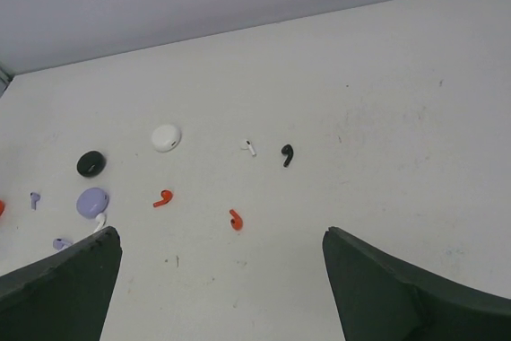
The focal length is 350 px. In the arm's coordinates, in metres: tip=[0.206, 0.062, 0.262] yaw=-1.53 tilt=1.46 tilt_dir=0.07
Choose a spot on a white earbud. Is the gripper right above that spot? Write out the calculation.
White earbud: pixel (101, 218)
Where the gripper would land: (306, 338)
Error right in the picture ≈ -0.278 m
Error up in the picture ≈ 0.182 m
Picture right, in the arm's axes = (cos(yaw), sin(yaw)) = (cos(-1.53), sin(-1.53)) = (0.041, -0.999)
Picture up, in the arm's axes = (-sin(yaw), cos(yaw)) = (0.999, 0.041)
Move = error right * picture right + error up * picture up = -0.278 * (0.041, -0.999) + 0.182 * (0.999, 0.041) = (0.170, 0.285) m
Goal = tip + move = (0.206, 0.062) + (0.170, 0.285) = (0.376, 0.347) m
Length of the move = sqrt(0.170^2 + 0.285^2) = 0.332 m
Lined up (within 0.02 m)? 0.332 >= 0.02, so no
